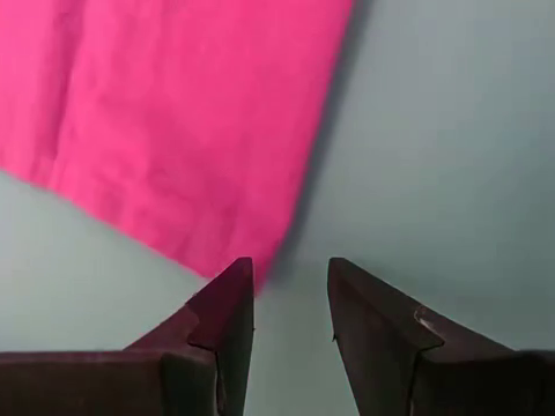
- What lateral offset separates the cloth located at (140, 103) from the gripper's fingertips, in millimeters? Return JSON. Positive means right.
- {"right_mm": -51}
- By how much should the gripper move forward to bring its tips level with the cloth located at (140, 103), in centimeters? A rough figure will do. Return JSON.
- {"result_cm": 4}
